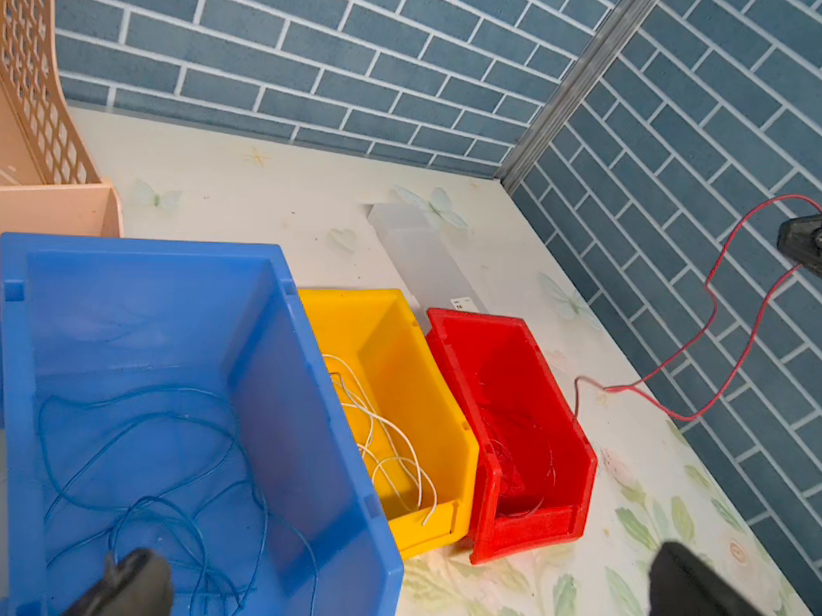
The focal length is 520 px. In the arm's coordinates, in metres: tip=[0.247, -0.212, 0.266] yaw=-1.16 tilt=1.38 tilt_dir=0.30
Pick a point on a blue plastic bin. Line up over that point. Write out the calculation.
Blue plastic bin: at (109, 316)
Spot straight below the gripper: below the image
Offset right in the image ≈ -0.091 m
Offset up in the image ≈ 0.180 m
Image right, in the arm's axes = (cos(yaw), sin(yaw)) = (cos(-1.16), sin(-1.16)) = (0.399, -0.917)
Image up, in the arm's axes = (-sin(yaw), cos(yaw)) = (0.917, 0.399)
Move = offset right · image right + offset up · image up = -0.091 · (0.399, -0.917) + 0.180 · (0.917, 0.399) = (0.129, 0.155) m
Goal = tip + move = (0.247, -0.212) + (0.129, 0.155) = (0.376, -0.057) m
Distance to move = √(0.129² + 0.155²) = 0.202 m
Lined up before the move (within 0.02 m)? 0.202 ≥ 0.02, so no
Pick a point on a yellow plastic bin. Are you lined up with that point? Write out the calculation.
Yellow plastic bin: at (384, 371)
Spot straight below the gripper: below the image
Offset right in the image ≈ 0.109 m
Offset up in the image ≈ 0.242 m
Image right, in the arm's axes = (cos(yaw), sin(yaw)) = (cos(-1.16), sin(-1.16)) = (0.399, -0.917)
Image up, in the arm's axes = (-sin(yaw), cos(yaw)) = (0.917, 0.399)
Move = offset right · image right + offset up · image up = 0.109 · (0.399, -0.917) + 0.242 · (0.917, 0.399) = (0.265, -0.003) m
Goal = tip + move = (0.247, -0.212) + (0.265, -0.003) = (0.512, -0.215) m
Distance to move = √(0.265² + (-0.003)²) = 0.265 m
Lined up (within 0.02 m)? 0.265 ≥ 0.02, so no
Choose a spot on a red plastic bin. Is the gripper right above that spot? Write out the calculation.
Red plastic bin: at (534, 485)
Spot straight below the gripper: below the image
Offset right in the image ≈ 0.268 m
Offset up in the image ≈ 0.197 m
Image right, in the arm's axes = (cos(yaw), sin(yaw)) = (cos(-1.16), sin(-1.16)) = (0.399, -0.917)
Image up, in the arm's axes = (-sin(yaw), cos(yaw)) = (0.917, 0.399)
Move = offset right · image right + offset up · image up = 0.268 · (0.399, -0.917) + 0.197 · (0.917, 0.399) = (0.288, -0.167) m
Goal = tip + move = (0.247, -0.212) + (0.288, -0.167) = (0.535, -0.379) m
Distance to move = √(0.288² + (-0.167)²) = 0.333 m
Lined up (within 0.02 m)? 0.333 ≥ 0.02, so no
